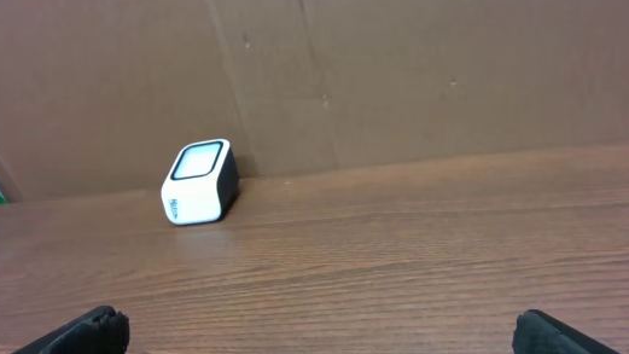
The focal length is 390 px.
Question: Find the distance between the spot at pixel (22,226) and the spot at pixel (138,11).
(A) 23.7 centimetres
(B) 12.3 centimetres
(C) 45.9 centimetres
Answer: (C)

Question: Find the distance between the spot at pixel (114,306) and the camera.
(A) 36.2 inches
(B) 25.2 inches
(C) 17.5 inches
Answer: (C)

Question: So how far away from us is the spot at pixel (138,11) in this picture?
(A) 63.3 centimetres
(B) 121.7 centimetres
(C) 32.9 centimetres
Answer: (A)

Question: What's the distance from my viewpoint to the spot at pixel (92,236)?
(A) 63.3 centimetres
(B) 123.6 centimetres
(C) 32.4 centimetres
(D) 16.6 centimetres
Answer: (A)

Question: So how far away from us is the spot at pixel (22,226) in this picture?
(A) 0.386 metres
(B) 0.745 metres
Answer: (B)

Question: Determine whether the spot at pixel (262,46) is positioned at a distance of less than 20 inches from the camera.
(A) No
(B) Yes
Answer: (A)

